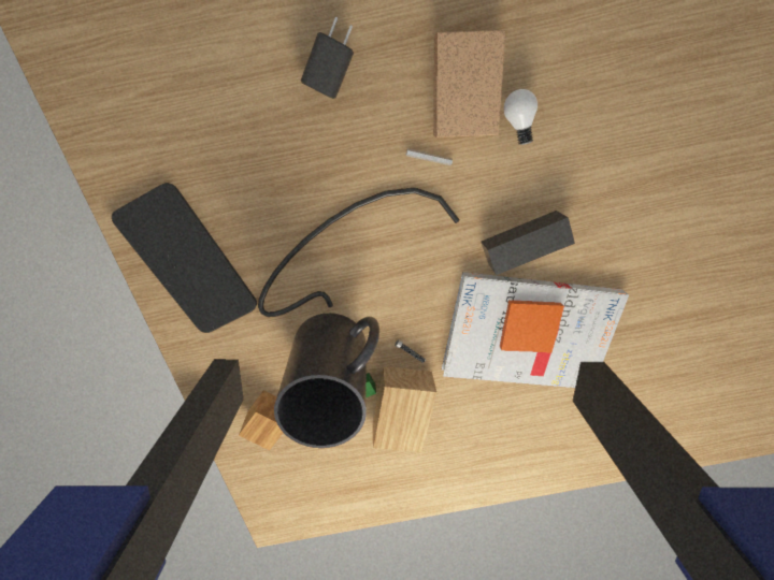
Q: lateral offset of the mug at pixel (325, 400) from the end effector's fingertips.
Left: 68 mm
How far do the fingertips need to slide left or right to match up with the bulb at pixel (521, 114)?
Right: 110 mm
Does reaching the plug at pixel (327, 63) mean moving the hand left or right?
Left
